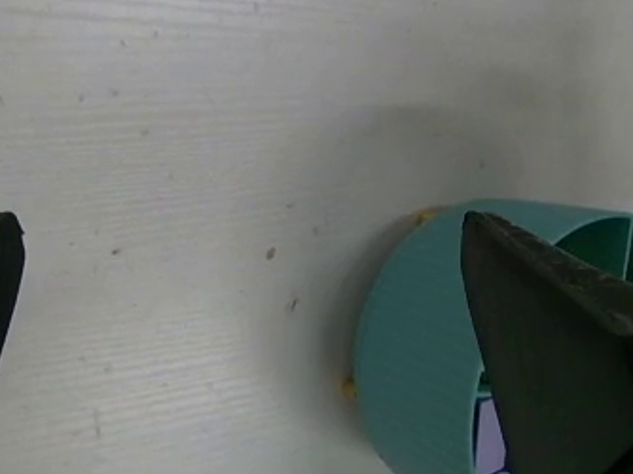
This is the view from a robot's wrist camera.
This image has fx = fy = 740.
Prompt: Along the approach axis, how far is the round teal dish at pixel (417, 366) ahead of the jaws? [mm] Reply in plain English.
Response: Measured along the approach axis, the fingertips are short of the round teal dish by 34 millimeters.

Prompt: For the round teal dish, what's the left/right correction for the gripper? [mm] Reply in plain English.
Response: The off-center distance of the round teal dish from the gripper centerline is 66 millimeters right.

